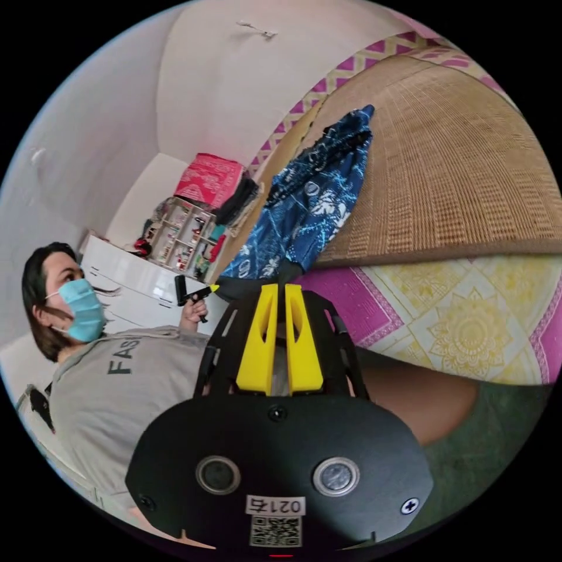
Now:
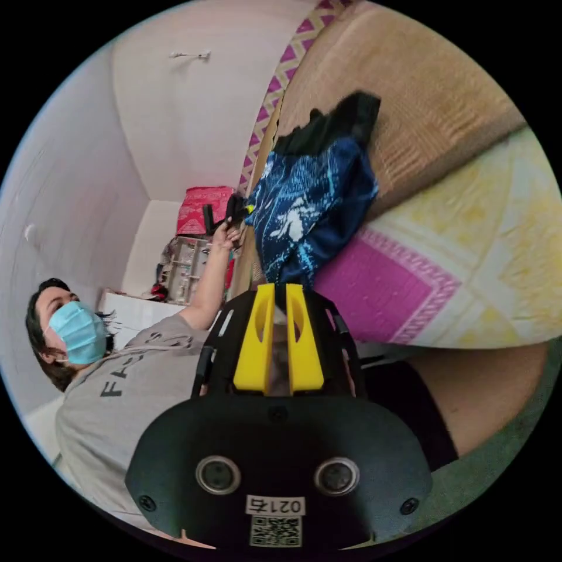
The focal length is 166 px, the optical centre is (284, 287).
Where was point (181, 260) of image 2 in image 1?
[172, 221]
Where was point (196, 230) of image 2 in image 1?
[196, 196]
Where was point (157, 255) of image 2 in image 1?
[150, 210]
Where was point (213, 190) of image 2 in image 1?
[223, 162]
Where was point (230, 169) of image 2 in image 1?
[247, 148]
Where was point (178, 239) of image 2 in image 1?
[175, 200]
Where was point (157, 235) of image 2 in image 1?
[154, 189]
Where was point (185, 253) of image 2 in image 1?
[177, 216]
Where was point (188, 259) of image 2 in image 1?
[179, 222]
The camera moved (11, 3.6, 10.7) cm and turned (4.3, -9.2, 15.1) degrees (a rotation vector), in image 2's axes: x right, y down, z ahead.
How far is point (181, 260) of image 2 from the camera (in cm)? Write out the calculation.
Same point in image 1: (172, 221)
Lens distortion: too large to triangulate
Depth by eye ≈ 285.8 cm
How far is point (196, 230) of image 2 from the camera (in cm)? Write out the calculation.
Same point in image 1: (196, 196)
Lens distortion: too large to triangulate
Depth by eye ≈ 264.9 cm
